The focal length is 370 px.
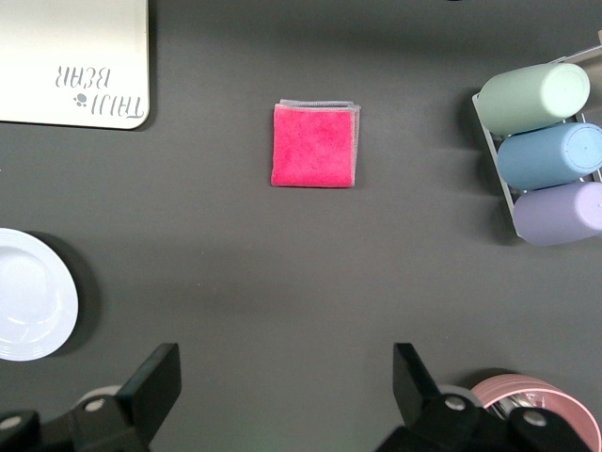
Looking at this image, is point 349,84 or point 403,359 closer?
point 403,359

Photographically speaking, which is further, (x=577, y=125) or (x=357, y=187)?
(x=357, y=187)

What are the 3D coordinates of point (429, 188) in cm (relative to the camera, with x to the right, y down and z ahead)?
(18.8, -5.8, 54.3)

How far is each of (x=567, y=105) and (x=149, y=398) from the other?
449mm

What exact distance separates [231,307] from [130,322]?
17.6cm

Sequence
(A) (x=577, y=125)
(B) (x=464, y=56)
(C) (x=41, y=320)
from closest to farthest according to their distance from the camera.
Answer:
1. (A) (x=577, y=125)
2. (B) (x=464, y=56)
3. (C) (x=41, y=320)

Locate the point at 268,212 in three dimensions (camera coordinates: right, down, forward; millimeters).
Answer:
(-54, -23, 560)

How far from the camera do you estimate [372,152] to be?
53.7 cm

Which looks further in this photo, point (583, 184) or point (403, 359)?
point (583, 184)

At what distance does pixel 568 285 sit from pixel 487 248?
142mm

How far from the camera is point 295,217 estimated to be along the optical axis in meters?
0.560

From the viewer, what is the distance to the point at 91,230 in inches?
22.76

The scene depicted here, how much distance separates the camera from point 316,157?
1.723 feet

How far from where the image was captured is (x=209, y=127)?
54.2cm

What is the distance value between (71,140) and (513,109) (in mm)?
613

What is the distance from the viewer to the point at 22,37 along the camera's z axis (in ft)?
1.735

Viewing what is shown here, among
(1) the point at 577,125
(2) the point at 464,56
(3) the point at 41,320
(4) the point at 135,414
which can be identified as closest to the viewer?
(4) the point at 135,414

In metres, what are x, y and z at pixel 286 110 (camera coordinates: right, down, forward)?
(-0.025, -0.165, 0.516)

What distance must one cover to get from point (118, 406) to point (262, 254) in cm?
46.2

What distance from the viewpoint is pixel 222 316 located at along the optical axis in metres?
0.593

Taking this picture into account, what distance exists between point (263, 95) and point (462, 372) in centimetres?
53.9

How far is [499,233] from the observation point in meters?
0.550

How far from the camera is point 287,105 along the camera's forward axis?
52.1cm
